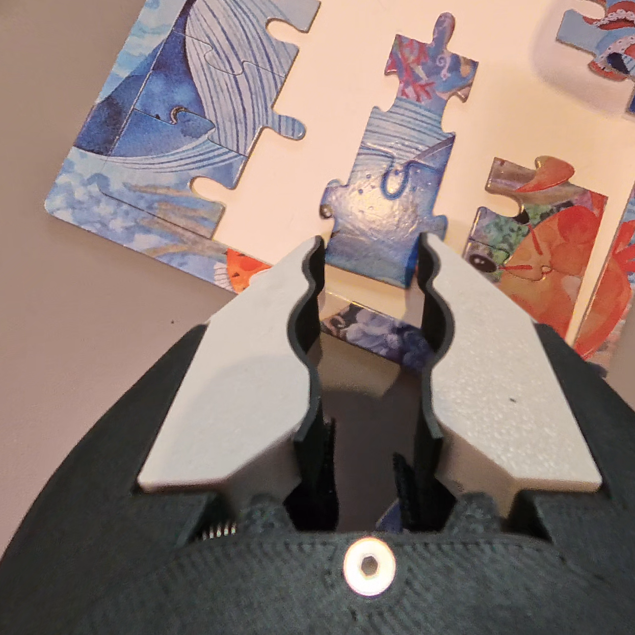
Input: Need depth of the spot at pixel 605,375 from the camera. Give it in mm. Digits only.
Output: 143
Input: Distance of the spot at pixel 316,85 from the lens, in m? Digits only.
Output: 0.153
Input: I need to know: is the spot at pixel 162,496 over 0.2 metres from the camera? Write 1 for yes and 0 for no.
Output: 0
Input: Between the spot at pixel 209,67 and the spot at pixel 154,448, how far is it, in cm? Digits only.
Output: 14.5
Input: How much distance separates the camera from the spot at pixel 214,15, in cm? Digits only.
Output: 15.6
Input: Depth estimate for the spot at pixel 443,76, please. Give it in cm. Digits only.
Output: 14.7
